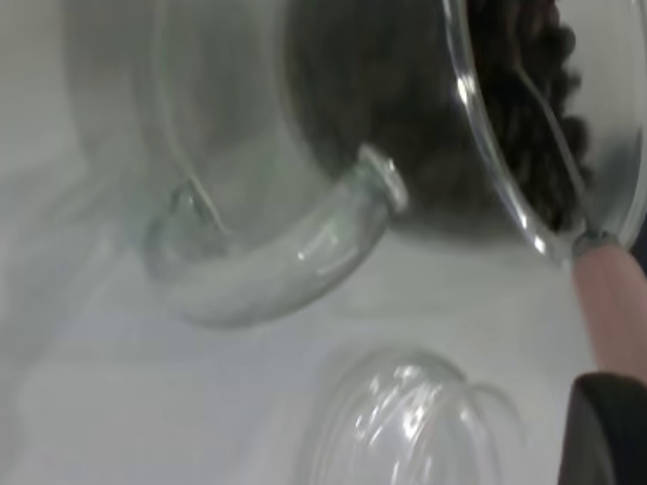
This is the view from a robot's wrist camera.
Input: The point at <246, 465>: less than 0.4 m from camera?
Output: Yes
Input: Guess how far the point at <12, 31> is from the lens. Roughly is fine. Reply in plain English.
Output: The distance from the camera to the point at <12, 31> is 0.20 m.
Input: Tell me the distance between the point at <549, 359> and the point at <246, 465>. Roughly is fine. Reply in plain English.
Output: Going straight from the point at <549, 359> to the point at <246, 465> covers 0.17 m.
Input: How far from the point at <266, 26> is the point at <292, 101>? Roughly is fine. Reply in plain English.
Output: Between the point at <292, 101> and the point at <266, 26>, the distance is 0.03 m.
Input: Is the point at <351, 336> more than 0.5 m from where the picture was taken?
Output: No
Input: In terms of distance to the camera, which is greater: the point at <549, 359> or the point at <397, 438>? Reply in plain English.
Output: Of the point at <549, 359> and the point at <397, 438>, the more remote from the camera is the point at <549, 359>.
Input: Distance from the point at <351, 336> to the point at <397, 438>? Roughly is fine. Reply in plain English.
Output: The segment joining the point at <397, 438> and the point at <351, 336> has a length of 0.03 m.
